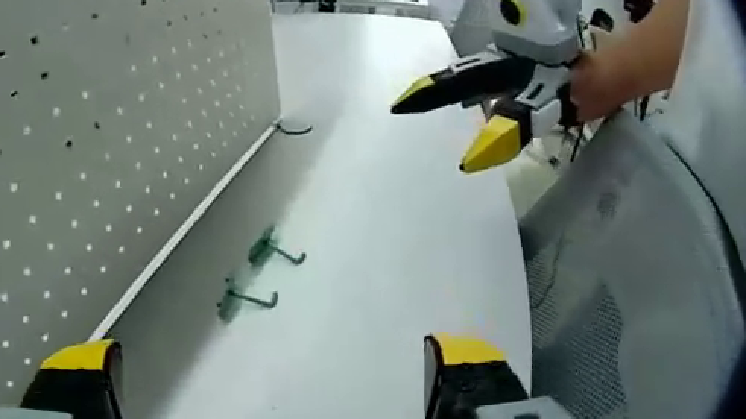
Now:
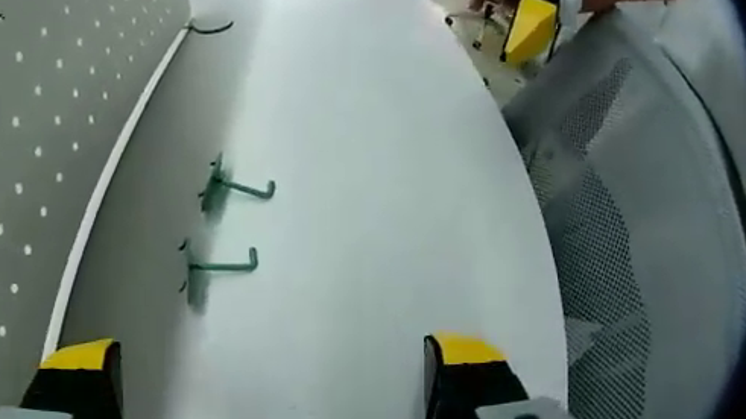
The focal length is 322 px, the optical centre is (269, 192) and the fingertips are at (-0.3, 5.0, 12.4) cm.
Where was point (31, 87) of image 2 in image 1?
[122, 136]
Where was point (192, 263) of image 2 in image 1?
[231, 290]
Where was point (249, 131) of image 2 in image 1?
[301, 213]
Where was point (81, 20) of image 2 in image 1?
[171, 96]
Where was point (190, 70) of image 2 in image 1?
[268, 163]
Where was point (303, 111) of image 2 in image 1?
[346, 206]
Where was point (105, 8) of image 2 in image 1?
[193, 89]
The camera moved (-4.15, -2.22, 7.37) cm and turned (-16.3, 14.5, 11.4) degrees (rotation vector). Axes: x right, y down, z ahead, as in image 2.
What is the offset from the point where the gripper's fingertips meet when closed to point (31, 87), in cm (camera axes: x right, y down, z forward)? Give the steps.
In image 1: (122, 136)
Lens distortion: too large to triangulate
Depth by eye ≈ 13.8 cm
Right of the camera ≈ -13.5 cm
Down from the camera ≈ -6.0 cm
From the fingertips = (right, down, depth) - fingertips = (-13.5, -6.0, 13.8) - (-0.3, 5.0, 12.4) = (-13.2, -11.0, 1.4) cm
Is that point where the fingertips would close? no
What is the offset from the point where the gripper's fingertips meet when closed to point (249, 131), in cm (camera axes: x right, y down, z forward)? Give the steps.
In image 1: (301, 213)
Lens distortion: small
Without the rotation = (301, 213) rotated by (16.3, -14.5, -11.4) degrees = (213, 121)
Shift in x = 213 - 249 = -36 px
Pixels from centre = 213 - 269 = -56 px
Depth = (focal length × move right - pixels from centre × move ahead) / shift = (322 × (-4.15) - (-56) × 7.37) / (-36) = (-1336.3 - (-412.72)) / (-36) = -923.58 / (-36) = 25.7 cm
Right of the camera = (x - centre x) × depth / focal length = (249 - 269) × 25.7 / 322 = -1.6 cm
Down from the camera = (y - centre y) × depth / focal length = (131 - 192) × 25.7 / 322 = -4.9 cm
From the fingertips = (right, down, depth) - fingertips = (-1.6, -4.9, 25.7) - (-0.3, 5.0, 12.4) = (-1.3, -9.9, 13.3) cm
Is that point where the fingertips would close? no
